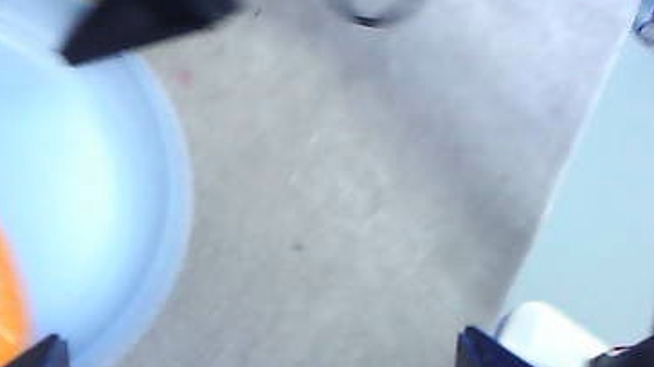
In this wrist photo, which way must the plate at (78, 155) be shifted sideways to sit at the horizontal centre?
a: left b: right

b

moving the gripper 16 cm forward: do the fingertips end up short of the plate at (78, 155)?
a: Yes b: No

a

